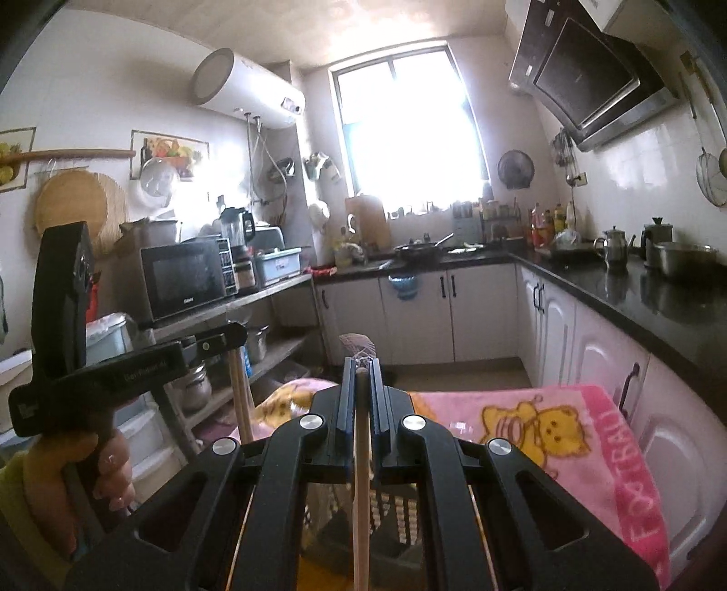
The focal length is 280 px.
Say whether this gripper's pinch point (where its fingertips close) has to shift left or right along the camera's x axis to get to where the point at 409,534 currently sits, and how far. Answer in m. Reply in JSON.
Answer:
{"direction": "right", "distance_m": 0.047}

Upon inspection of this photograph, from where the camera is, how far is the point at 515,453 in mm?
61

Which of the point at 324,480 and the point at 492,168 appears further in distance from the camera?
the point at 492,168

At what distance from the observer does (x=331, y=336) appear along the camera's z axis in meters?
1.872

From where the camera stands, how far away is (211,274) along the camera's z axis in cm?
104.8

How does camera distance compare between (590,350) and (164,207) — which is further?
(164,207)

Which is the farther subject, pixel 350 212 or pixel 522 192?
pixel 350 212

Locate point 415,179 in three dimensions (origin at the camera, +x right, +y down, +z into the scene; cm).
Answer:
(44.2, -95.6, 206.6)

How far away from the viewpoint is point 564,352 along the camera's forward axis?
75.7 centimetres

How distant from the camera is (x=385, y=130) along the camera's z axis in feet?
6.763

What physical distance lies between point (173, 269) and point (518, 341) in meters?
1.804

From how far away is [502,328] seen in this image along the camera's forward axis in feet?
4.940

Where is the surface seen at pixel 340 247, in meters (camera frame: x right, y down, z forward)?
(-0.153, -0.387, 2.086)

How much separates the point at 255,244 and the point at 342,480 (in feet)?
5.531

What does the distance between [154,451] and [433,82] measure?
9.830 feet

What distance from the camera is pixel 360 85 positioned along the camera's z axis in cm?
203.3

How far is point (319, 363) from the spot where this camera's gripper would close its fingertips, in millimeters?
1786

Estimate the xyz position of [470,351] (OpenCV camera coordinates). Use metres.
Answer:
(0.673, 0.323, 1.611)

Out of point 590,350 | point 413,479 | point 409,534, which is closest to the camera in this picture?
point 413,479

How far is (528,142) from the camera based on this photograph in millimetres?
1587

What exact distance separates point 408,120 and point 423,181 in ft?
1.892

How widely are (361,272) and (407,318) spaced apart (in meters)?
0.398

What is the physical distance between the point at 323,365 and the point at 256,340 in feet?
2.060

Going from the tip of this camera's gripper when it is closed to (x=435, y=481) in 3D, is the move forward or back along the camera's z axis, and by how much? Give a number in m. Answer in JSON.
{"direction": "back", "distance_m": 0.074}

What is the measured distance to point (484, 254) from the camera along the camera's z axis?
1520 mm

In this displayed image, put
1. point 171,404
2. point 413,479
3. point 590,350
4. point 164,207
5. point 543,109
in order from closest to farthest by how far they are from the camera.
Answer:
point 413,479, point 590,350, point 171,404, point 164,207, point 543,109

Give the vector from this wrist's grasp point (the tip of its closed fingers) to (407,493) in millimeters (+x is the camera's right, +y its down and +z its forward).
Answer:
(43, 149, 87)
